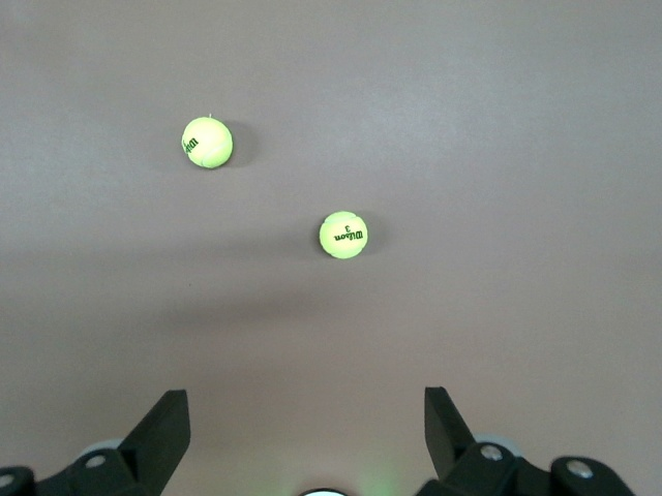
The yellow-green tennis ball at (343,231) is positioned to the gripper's right.
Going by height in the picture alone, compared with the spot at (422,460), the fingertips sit higher.
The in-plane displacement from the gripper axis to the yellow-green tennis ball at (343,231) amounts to 3 centimeters right and 4 centimeters up.
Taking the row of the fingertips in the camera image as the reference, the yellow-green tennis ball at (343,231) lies above it.
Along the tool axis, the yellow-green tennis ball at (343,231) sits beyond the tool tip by 39 centimeters.
